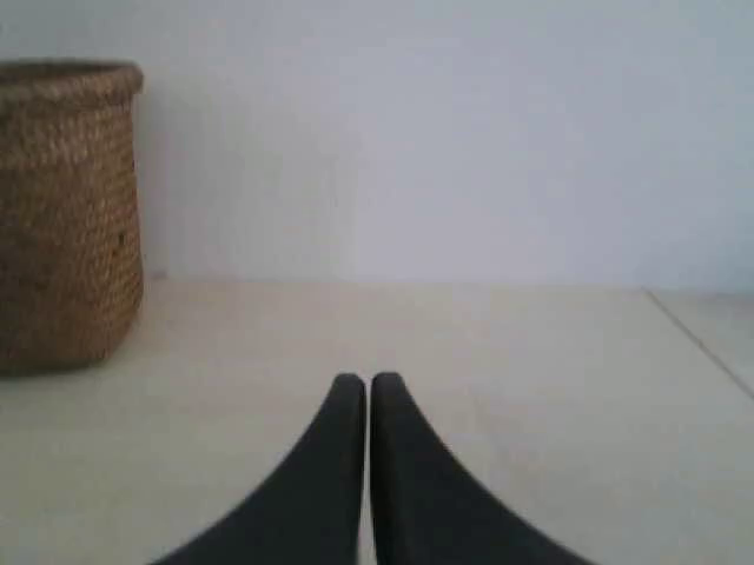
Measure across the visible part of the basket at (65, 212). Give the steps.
Actual size ≈ 30.3 cm
Opposite edges: (71, 61), (71, 369)
Size in the image = 369 − 61 = 308 px
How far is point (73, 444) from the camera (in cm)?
43.0
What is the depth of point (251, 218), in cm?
67.3
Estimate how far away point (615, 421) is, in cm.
47.5
